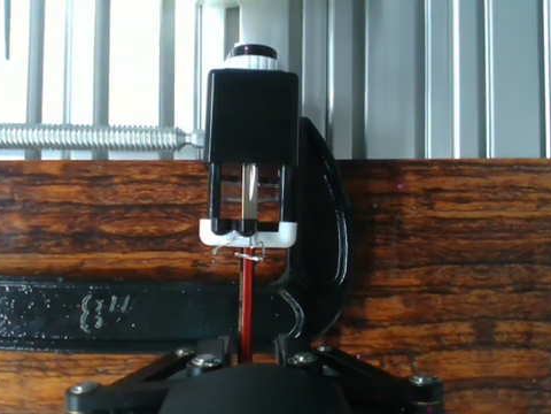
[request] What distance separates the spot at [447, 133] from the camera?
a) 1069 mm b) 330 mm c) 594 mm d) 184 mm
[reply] b) 330 mm
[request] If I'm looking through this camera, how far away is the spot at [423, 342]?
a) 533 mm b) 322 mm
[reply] b) 322 mm
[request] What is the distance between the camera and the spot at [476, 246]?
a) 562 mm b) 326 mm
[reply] b) 326 mm
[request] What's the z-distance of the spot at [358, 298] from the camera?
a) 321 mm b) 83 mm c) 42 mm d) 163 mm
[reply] a) 321 mm
